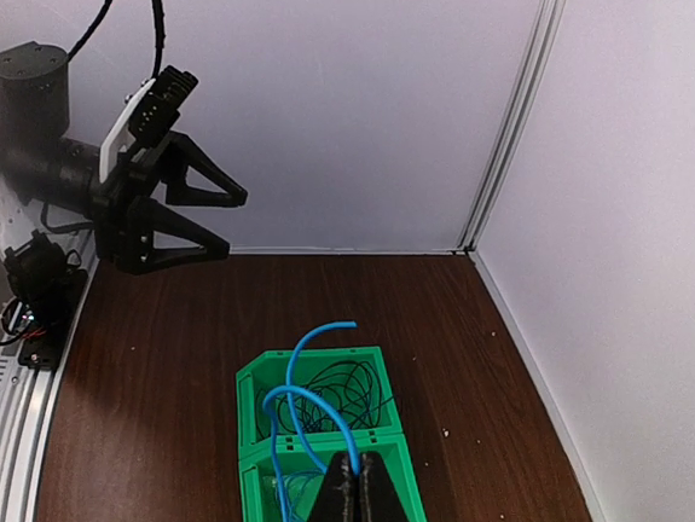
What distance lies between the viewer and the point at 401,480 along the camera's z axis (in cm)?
38.7

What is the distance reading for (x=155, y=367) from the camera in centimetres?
51.0

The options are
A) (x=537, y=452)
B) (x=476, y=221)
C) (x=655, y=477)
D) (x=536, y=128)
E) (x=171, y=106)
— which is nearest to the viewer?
(x=171, y=106)

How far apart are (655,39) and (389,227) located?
0.58 metres

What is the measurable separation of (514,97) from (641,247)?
356 millimetres

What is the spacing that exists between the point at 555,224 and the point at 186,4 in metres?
0.64

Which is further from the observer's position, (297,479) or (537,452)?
(537,452)

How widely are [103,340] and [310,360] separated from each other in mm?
314

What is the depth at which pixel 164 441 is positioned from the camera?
43.6 cm

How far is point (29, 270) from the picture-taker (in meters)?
0.42

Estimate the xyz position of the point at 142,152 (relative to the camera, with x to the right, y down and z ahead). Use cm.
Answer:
(-15.4, -8.0, 27.3)

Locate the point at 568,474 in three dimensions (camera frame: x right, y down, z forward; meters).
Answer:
(0.312, 0.304, 0.469)

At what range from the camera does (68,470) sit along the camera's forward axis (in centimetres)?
37.2

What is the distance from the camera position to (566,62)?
531 millimetres

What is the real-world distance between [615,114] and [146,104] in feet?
1.80

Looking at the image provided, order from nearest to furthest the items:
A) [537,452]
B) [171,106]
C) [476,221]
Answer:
[171,106] < [537,452] < [476,221]

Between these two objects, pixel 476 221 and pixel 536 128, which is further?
pixel 476 221

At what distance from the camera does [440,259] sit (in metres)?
0.78

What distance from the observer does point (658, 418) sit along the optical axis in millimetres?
375

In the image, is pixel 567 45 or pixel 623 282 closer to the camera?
pixel 623 282

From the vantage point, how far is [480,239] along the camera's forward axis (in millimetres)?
828

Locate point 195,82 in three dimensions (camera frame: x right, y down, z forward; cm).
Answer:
(-9.9, -11.5, 23.6)

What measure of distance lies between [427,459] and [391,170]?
0.48m
